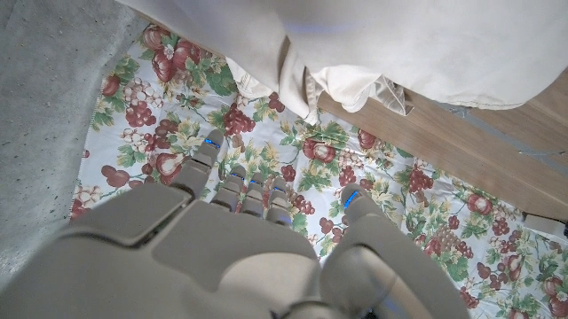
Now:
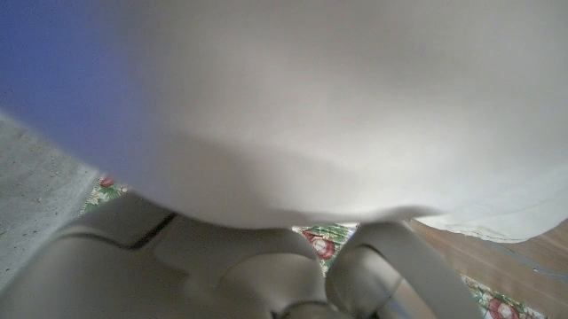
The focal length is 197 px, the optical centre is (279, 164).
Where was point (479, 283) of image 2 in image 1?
[464, 182]
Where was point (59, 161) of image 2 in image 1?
[54, 63]
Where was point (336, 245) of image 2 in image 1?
[337, 151]
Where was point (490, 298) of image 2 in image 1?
[470, 193]
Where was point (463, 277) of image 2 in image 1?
[451, 178]
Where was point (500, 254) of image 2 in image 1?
[492, 140]
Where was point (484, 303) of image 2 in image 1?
[464, 198]
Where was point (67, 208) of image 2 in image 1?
[78, 117]
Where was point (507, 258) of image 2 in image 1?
[496, 143]
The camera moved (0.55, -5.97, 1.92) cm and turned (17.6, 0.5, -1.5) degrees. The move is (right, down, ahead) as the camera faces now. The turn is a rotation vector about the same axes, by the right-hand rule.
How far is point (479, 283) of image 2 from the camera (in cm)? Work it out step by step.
In image 1: (464, 182)
Lens distortion: small, but non-square pixels can throw off triangulation
Depth ≈ 56.0 cm
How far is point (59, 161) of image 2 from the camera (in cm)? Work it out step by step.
In image 1: (54, 63)
Lens distortion: small, but non-square pixels can throw off triangulation
Depth ≈ 37.3 cm
